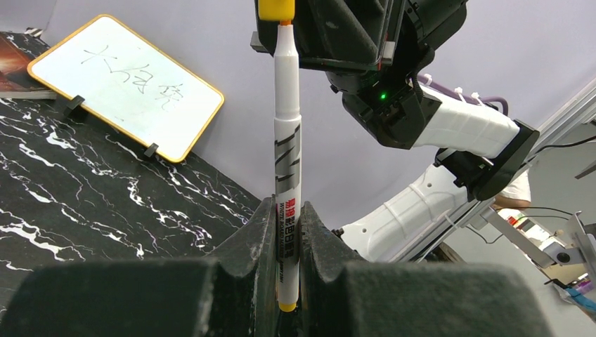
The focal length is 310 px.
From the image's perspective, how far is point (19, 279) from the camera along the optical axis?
29.8 centimetres

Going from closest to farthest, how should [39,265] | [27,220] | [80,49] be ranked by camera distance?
[39,265] → [27,220] → [80,49]

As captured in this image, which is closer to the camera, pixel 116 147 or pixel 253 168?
pixel 116 147

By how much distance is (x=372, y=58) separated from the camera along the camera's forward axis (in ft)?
0.470

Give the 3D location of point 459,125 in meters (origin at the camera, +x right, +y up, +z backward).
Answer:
(0.186, 0.051, -0.337)

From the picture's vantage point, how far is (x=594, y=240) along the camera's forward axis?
520 millimetres

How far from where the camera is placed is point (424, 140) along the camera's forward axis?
32.1 cm

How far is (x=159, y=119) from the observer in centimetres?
59.9

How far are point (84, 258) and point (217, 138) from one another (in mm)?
432

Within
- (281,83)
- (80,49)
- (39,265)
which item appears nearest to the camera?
(281,83)

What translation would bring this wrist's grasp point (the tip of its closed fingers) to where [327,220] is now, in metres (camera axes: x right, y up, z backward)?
(0.093, -0.111, -0.649)

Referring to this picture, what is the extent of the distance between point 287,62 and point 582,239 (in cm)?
78.8

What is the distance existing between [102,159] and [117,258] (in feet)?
0.656

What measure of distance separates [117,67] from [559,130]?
90.4cm

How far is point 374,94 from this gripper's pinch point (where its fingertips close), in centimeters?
16.8

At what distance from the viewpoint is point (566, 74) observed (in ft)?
1.988

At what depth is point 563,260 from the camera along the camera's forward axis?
2.228 ft

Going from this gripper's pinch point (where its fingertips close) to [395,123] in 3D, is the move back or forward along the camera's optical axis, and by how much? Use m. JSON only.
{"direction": "forward", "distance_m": 0.122}

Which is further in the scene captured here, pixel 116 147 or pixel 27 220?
pixel 116 147

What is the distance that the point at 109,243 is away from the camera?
0.392 meters

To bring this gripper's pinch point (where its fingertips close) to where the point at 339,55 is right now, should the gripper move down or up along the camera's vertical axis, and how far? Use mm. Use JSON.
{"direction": "up", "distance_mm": 74}

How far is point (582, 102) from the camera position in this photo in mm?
604

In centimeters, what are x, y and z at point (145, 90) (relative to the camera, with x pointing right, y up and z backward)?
(-29.5, 16.1, -60.3)

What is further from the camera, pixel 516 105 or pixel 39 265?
pixel 516 105

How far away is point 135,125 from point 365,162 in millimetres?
503

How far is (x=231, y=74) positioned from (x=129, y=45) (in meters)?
0.213

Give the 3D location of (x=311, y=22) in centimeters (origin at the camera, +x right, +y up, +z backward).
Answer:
(0.8, 6.6, -13.4)
